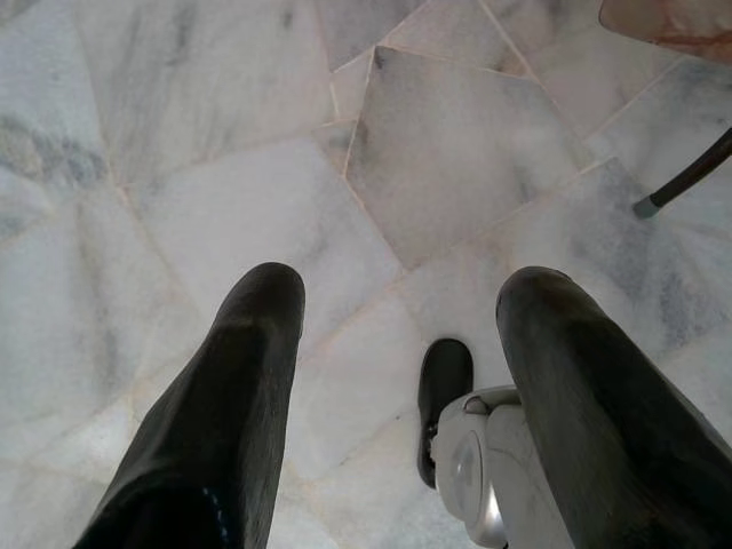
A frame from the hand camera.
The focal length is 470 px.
**Question:** Pixel (x=23, y=511): less than 30 centimeters from camera? True or false?
**Answer:** false

**Question:** How far does pixel (x=167, y=304) sit from pixel (x=211, y=166)? Reply in plain English.
**Answer:** roughly 21.2 centimeters

**Question:** Find the real distance, not the image one, between pixel (x=295, y=184) and pixel (x=324, y=237). Reply in plain English.
**Answer:** It comes to 8.8 centimeters.

**Question:** Report the depth value at pixel (x=211, y=166). Reply in plain English.
**Answer:** That's 68.4 centimeters.

**Question:** How far does pixel (x=618, y=285) sit from pixel (x=23, y=511)? Reply in plain English.
**Answer:** It's about 88.9 centimeters.

